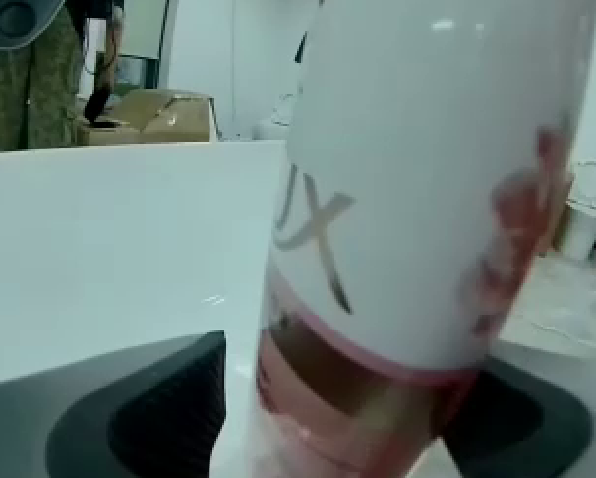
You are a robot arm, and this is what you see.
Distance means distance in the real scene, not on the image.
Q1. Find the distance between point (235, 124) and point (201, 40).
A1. approx 3.8 feet

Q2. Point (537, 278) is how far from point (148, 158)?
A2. Approximately 7.1 feet.

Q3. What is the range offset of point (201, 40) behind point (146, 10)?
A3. That's about 1.5 feet.

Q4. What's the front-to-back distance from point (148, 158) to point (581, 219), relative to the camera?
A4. Estimated 3.3 feet.

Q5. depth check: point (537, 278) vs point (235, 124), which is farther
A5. I'd go with point (235, 124).

